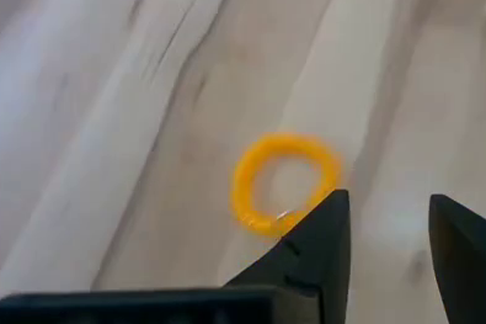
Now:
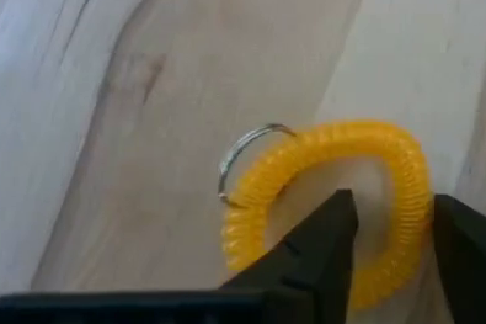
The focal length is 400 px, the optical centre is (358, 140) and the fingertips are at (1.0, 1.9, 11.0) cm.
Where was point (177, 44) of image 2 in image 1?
[213, 71]
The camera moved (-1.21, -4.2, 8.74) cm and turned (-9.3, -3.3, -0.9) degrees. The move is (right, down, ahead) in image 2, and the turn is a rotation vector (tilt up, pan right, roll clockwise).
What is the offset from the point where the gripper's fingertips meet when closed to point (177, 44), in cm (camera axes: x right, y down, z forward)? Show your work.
Match in image 1: (213, 71)
Lens distortion: small
With the camera's turn undone = (213, 71) rotated by (9.3, 3.3, 0.9) degrees = (235, 1)
Disparity in x = 235 − 177 = 58 px
Pixels from centre = 235 − 358 = -123 px
Depth = (focal length × move right − pixels from centre × move ahead) / disparity = (400 × (-1.21) − (-123) × 8.74) / 58 = (-484 − (-1075.02)) / 58 = 591.02 / 58 = 10.2 cm
Right of the camera = (x − centre x) × depth / focal length = (177 − 358) × 10.2 / 400 = -4.6 cm
Down from the camera = (y − centre y) × depth / focal length = (44 − 140) × 10.2 / 400 = -2.4 cm
From the fingertips = (right, down, depth) − fingertips = (-4.6, -2.4, 10.2) − (1.0, 1.9, 11.0) = (-5.6, -4.3, -0.8) cm
Between the fingers? no
